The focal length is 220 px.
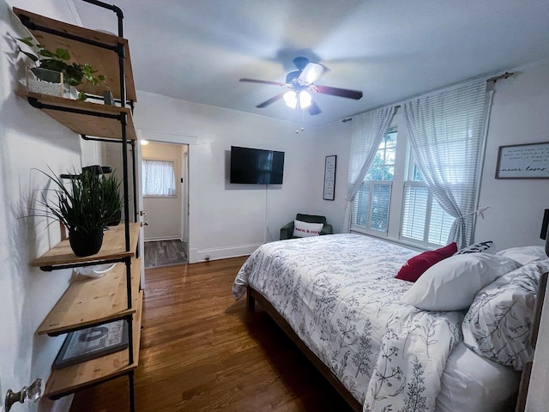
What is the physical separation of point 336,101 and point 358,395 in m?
3.22

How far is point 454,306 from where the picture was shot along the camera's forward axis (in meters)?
1.08

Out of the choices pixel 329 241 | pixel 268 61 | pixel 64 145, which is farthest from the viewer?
pixel 329 241

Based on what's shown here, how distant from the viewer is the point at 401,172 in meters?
3.10

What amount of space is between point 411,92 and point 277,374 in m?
3.36

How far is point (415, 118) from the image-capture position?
2.88 meters

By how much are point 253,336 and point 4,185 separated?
1.95 metres

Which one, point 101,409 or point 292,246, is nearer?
point 101,409

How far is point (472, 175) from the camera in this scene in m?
2.42

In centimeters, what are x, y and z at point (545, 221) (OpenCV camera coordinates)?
(231, 13, 190)

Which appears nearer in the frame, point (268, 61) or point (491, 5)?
point (491, 5)

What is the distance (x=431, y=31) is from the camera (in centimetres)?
169

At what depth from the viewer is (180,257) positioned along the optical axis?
159 inches

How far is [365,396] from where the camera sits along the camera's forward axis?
1.05m

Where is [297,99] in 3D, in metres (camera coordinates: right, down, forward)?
(0.24, -1.11, 2.35)

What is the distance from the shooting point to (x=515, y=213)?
2182 millimetres

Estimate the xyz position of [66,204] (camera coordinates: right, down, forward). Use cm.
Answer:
(-83, -1, 89)

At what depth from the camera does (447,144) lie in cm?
260

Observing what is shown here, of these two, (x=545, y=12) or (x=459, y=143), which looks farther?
(x=459, y=143)

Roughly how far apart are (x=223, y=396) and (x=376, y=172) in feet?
10.8

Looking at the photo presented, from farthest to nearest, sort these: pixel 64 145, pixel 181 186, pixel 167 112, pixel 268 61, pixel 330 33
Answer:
1. pixel 181 186
2. pixel 167 112
3. pixel 268 61
4. pixel 330 33
5. pixel 64 145

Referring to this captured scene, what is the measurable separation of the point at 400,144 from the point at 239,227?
290 cm

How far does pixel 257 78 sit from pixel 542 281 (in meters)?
2.77
